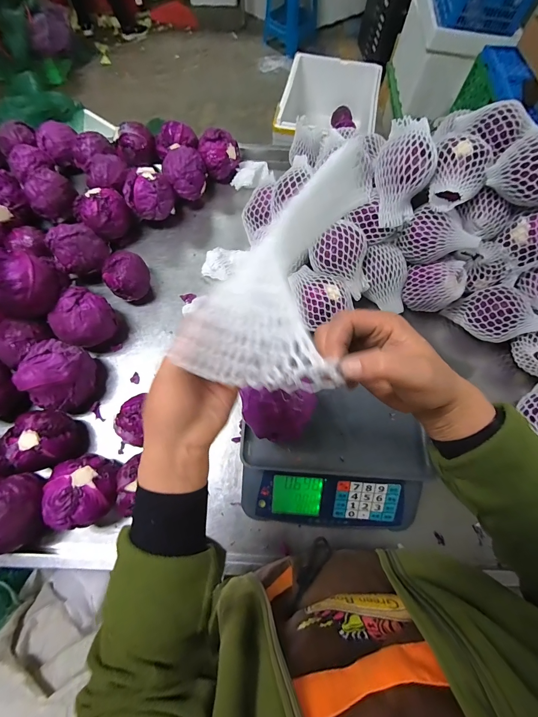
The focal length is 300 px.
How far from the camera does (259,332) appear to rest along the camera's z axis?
0.789ft

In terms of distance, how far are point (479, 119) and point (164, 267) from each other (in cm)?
80.8

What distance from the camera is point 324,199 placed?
0.861 feet

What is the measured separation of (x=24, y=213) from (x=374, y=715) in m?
1.08

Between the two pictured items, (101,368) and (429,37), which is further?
(429,37)

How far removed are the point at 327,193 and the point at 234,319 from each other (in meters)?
0.14

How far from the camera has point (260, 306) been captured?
241 millimetres

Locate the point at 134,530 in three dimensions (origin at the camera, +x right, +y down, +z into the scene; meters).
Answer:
(-0.116, 0.149, 0.262)

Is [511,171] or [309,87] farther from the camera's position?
[309,87]

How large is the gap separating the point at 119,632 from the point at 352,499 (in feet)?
1.32

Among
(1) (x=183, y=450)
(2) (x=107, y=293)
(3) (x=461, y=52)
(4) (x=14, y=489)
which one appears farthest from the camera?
(3) (x=461, y=52)

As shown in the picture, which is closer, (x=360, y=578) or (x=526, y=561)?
(x=526, y=561)

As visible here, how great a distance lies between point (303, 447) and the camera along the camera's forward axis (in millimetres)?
535

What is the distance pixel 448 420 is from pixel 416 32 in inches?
89.64

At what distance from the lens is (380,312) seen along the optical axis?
0.783 feet

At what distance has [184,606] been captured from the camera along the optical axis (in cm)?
25.8

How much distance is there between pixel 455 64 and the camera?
1.42 meters

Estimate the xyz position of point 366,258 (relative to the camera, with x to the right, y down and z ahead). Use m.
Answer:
(0.219, -0.226, 0.686)

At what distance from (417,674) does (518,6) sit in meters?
2.32

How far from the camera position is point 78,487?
0.50 metres

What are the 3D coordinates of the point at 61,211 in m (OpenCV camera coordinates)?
(-0.524, -0.372, 0.769)

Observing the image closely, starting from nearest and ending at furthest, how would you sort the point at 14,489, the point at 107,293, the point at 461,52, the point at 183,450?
the point at 183,450 → the point at 14,489 → the point at 107,293 → the point at 461,52

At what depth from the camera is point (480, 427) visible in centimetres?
25.5
